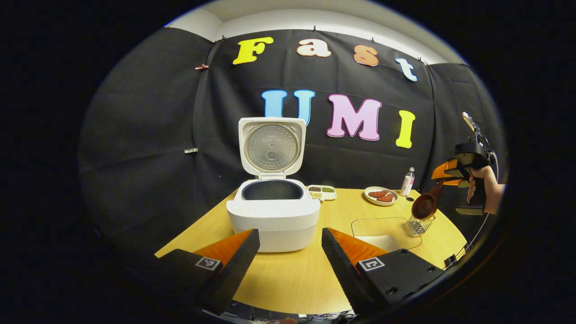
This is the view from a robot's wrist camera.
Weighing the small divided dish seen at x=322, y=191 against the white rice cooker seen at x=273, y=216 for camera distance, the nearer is the white rice cooker.
